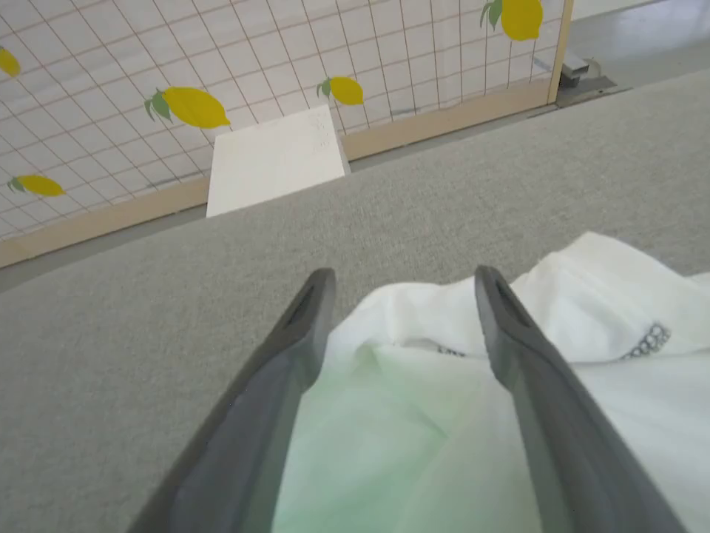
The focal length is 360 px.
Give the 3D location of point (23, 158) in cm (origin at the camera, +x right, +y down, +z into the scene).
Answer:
(-57.5, -18.8, 65.4)

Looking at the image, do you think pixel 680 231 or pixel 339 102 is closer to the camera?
pixel 680 231

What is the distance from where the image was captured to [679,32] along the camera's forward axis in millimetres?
784

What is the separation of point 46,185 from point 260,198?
1.516 feet

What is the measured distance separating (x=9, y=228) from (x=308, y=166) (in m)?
0.659

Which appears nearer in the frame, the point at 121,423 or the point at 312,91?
the point at 121,423

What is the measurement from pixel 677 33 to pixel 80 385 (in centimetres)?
127.6

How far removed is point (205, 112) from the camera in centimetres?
64.6

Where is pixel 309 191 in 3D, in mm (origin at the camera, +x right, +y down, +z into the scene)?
(-28, -47, 227)

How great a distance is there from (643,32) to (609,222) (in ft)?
3.490

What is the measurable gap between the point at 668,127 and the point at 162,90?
68.0cm

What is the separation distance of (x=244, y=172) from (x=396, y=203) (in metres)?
0.470

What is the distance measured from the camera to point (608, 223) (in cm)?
15.1

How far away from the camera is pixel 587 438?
6.1 cm

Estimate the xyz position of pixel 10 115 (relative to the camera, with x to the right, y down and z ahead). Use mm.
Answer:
(-546, -240, 592)

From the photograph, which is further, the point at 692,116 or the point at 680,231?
the point at 692,116

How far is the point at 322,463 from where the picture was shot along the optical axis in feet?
0.396

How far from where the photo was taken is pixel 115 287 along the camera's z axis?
0.217m

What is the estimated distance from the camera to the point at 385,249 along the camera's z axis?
0.177 meters

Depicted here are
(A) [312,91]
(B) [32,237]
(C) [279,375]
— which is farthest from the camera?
(B) [32,237]

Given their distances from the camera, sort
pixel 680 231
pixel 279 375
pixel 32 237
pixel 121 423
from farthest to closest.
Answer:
pixel 32 237 > pixel 121 423 > pixel 680 231 > pixel 279 375

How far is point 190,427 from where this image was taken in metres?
0.150

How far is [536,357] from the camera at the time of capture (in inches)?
3.12
